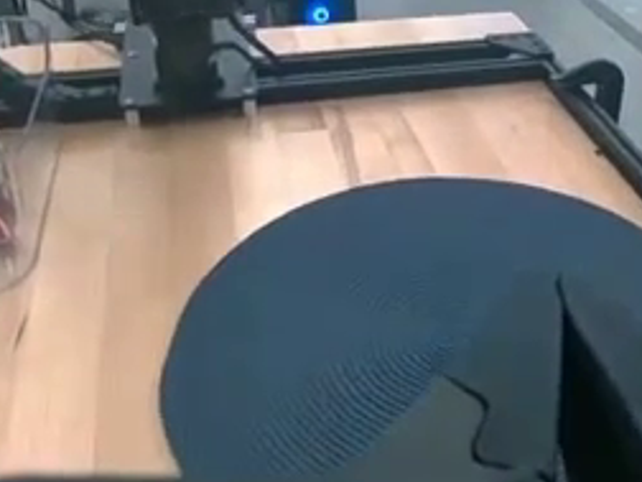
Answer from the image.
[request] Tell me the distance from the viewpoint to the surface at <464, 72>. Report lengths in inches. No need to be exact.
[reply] The surface at <464, 72> sits about 34 inches away.
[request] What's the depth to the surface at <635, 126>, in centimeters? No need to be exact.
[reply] Maybe 258 centimeters.
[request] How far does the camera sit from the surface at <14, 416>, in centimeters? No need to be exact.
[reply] Estimated at 53 centimeters.
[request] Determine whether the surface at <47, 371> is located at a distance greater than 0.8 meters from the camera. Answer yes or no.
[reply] no
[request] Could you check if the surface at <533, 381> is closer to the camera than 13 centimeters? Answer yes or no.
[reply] yes
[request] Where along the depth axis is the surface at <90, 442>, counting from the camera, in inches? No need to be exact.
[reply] The surface at <90, 442> sits about 20 inches away.
